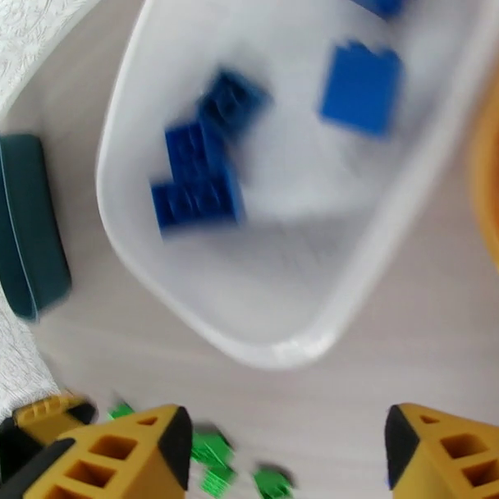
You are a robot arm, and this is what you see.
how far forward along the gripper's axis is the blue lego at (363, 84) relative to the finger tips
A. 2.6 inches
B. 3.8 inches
B. 3.8 inches
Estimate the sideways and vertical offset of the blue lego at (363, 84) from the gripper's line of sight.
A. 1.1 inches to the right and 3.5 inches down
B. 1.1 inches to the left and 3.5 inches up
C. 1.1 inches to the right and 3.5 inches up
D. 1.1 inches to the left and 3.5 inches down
C. 1.1 inches to the right and 3.5 inches up
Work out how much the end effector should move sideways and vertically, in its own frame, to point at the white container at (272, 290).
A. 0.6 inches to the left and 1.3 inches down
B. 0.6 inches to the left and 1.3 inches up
A. 0.6 inches to the left and 1.3 inches down
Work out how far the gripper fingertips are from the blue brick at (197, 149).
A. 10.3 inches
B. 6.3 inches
B. 6.3 inches
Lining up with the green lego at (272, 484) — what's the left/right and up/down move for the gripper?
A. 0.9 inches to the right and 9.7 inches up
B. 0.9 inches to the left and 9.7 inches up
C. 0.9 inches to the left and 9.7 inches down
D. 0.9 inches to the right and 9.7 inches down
C. 0.9 inches to the left and 9.7 inches down
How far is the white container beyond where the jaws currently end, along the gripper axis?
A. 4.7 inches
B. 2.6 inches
A. 4.7 inches
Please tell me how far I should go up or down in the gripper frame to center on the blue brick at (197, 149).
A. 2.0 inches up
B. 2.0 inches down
A. 2.0 inches up
